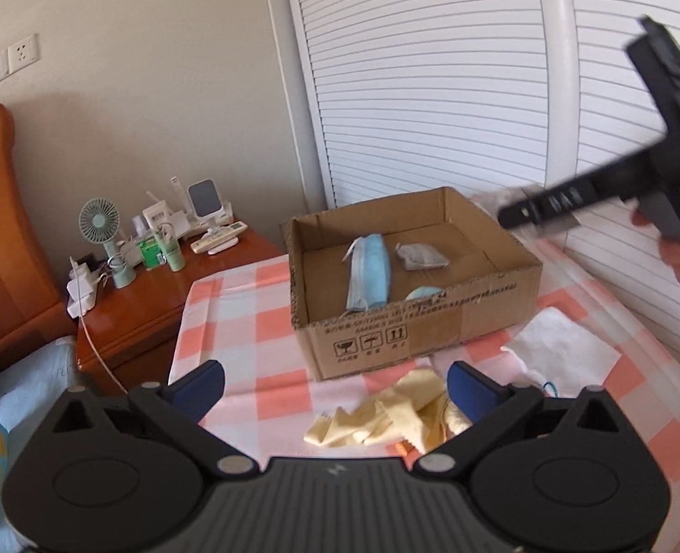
If I'm looking through this camera, how far away is the blue face mask near (369, 272) (inches)?
16.0
depth of the white cloth near (565, 346)
[inches]
11.8
Find the depth of the small fan near (100, 224). [inches]
24.7
What's the depth to the cardboard box near (413, 336) (inches)?
12.5
Please report how much more distance separates the camera from the wooden nightstand near (155, 290) than from the small grey sachet near (420, 256). [inches]
9.3
What depth does the camera see the point at (208, 28) at (inches)?
28.6
Which is the closer of the two, the point at (548, 430) or the yellow cloth near (381, 417)?
point at (548, 430)
what is distance between the small grey sachet near (420, 256) and the white cloth near (565, 346)
[inches]
8.0
